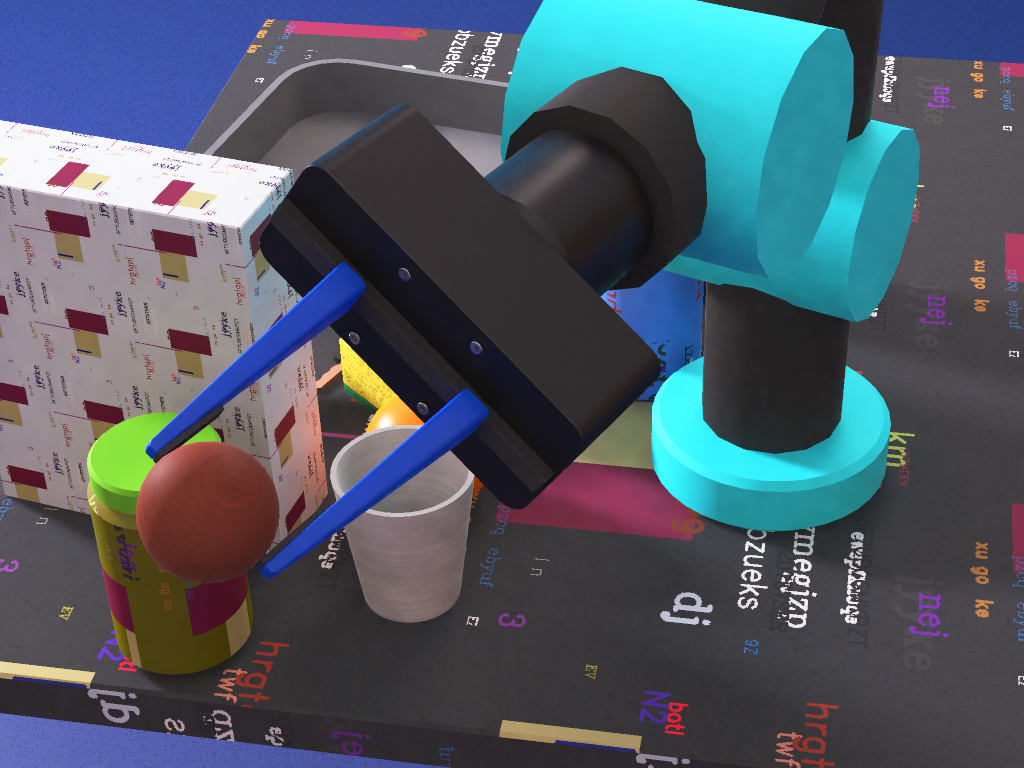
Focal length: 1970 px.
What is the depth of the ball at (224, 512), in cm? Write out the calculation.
Actual size ≈ 4.2 cm
Opposite edges: (136, 512), (279, 512)
Size in the image = 279 − 136 = 143 px
Depth = focal length × actual size ÷ size in the image = 1970 × 4.2 ÷ 143 = 57.9 cm
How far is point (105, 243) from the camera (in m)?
0.965
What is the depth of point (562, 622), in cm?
101.0
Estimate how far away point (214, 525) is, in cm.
57.4
